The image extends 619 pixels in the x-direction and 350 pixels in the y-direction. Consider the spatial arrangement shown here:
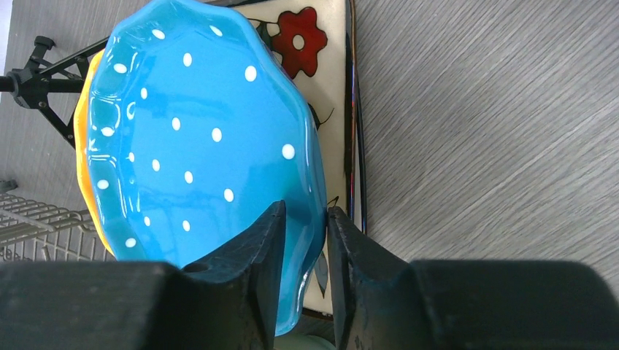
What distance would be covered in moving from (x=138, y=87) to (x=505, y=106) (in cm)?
21.8

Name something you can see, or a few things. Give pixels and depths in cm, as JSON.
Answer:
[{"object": "white square plate", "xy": [328, 81], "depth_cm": 18.3}, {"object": "blue plate", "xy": [197, 139], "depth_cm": 18.3}]

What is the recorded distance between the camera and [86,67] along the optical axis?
306mm

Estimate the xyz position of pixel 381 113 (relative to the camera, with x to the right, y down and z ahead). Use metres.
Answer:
(0.045, -0.041, 0.204)

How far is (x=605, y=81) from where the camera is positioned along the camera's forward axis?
0.15 metres

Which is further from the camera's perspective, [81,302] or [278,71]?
[278,71]

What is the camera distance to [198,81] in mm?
172

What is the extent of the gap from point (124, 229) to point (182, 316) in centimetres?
23.7

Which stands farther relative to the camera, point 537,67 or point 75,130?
point 75,130

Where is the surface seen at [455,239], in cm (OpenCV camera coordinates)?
(9.0, 4.0, 19.6)

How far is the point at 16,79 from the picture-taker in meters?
0.28

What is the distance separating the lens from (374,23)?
0.642 ft

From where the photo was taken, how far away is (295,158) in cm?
14.6

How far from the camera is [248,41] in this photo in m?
0.15

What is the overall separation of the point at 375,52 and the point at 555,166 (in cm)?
11.9

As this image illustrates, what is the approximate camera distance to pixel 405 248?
213mm

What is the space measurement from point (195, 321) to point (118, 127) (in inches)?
8.60

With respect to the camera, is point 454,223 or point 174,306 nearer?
point 174,306
